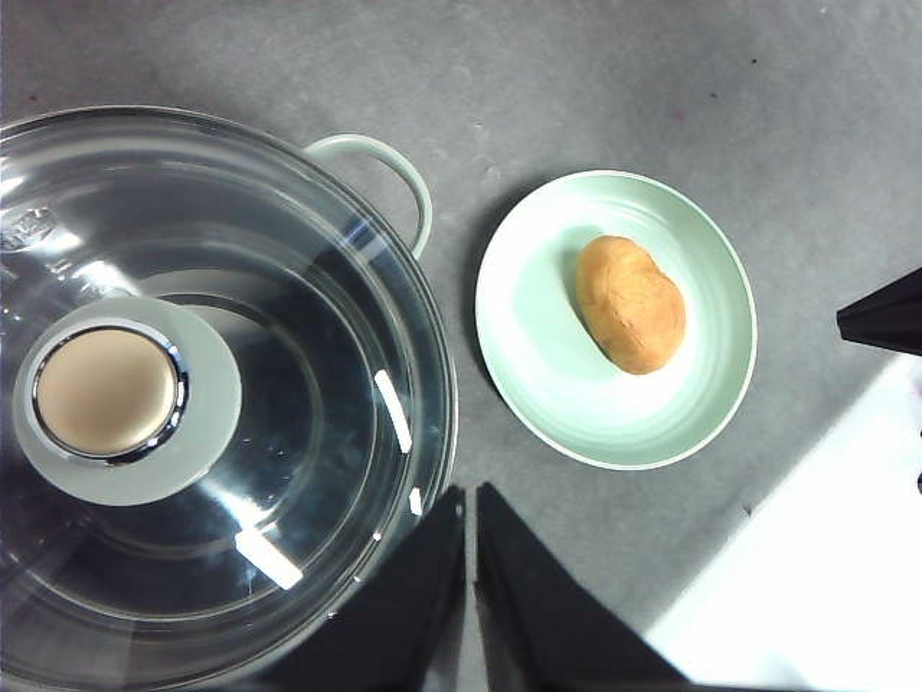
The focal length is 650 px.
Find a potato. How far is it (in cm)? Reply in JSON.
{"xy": [631, 306], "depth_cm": 41.6}
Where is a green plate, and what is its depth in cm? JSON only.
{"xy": [607, 417], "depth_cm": 45.0}
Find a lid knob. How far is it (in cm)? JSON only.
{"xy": [107, 388], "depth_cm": 20.1}
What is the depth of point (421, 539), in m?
0.102
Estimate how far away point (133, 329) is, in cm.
20.6
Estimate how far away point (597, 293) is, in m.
0.423
